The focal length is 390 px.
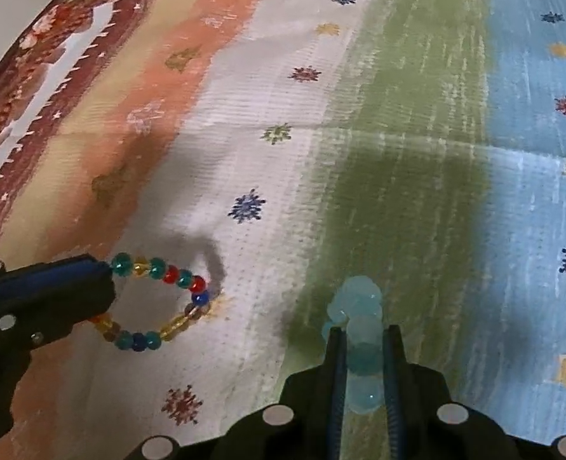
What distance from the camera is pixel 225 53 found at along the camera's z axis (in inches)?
12.52

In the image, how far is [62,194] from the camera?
0.989 ft

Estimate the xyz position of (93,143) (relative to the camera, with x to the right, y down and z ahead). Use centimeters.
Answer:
(-17.5, -7.8, 31.9)

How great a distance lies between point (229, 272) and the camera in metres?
0.216

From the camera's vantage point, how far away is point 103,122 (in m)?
0.330

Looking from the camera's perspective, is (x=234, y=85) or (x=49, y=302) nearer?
(x=49, y=302)

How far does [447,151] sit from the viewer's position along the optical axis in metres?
0.210

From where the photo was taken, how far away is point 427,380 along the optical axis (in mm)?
88

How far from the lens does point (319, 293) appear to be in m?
0.196

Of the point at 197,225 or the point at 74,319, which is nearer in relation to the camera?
the point at 74,319

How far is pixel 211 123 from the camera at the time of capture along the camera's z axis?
0.278 m

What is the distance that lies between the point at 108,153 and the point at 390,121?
0.227 meters

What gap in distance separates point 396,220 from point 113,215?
0.198 metres

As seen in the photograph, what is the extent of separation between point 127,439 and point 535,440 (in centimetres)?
21.4

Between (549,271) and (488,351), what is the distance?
0.176ft

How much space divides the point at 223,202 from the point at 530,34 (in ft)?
0.877

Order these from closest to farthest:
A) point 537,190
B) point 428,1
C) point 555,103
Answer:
point 537,190, point 555,103, point 428,1

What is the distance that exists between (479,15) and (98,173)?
0.339 meters

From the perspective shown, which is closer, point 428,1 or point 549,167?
point 549,167

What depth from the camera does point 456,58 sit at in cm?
24.4

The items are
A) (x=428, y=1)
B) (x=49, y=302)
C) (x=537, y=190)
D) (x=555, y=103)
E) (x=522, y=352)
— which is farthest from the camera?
(x=428, y=1)

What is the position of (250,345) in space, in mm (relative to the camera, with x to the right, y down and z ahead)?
(-18, 59, 194)

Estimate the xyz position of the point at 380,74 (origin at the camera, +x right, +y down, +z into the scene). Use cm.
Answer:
(6.5, -11.1, 25.5)
